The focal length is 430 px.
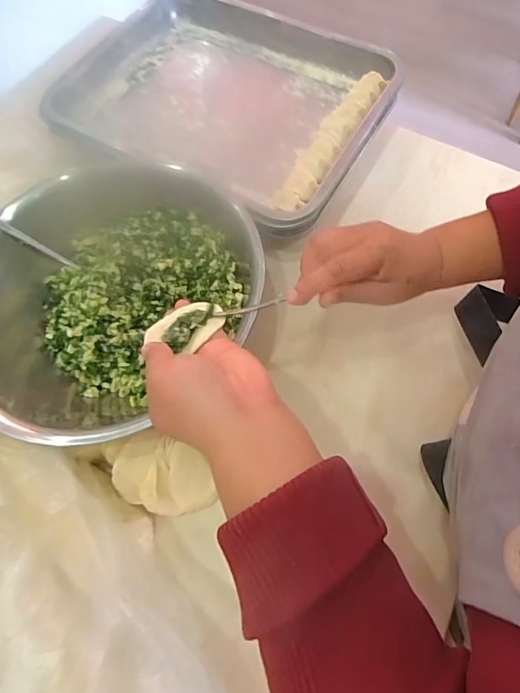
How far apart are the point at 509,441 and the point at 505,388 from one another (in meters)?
0.04

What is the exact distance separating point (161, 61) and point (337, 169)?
1.122 feet

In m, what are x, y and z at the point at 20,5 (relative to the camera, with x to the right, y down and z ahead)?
(-0.866, -1.256, 1.535)

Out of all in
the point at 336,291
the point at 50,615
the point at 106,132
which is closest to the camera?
the point at 336,291

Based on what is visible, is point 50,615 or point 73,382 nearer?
point 50,615

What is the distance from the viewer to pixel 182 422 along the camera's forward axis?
0.907 ft

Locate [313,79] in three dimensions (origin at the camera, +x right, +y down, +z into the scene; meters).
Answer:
(0.071, -0.357, 0.521)

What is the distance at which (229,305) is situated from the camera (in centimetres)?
43.0

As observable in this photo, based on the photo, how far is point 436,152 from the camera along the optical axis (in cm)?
52.0

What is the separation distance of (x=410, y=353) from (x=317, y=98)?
1.132 feet

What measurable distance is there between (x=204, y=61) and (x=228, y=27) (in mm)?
62

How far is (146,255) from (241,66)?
1.078 ft

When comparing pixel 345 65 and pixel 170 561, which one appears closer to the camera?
pixel 170 561

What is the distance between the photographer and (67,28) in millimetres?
1664

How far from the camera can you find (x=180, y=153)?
1.721 feet

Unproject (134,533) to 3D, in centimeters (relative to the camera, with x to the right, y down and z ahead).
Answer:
(-9.5, 14.4, 40.3)

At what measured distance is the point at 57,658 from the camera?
330 millimetres

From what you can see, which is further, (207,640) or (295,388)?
(295,388)

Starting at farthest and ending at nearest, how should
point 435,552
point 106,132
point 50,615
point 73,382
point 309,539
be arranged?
point 106,132
point 73,382
point 435,552
point 50,615
point 309,539

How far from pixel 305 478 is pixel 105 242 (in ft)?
1.16

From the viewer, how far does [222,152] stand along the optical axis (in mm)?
517

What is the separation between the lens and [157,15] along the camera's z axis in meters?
0.58

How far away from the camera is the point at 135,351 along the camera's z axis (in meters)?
0.44
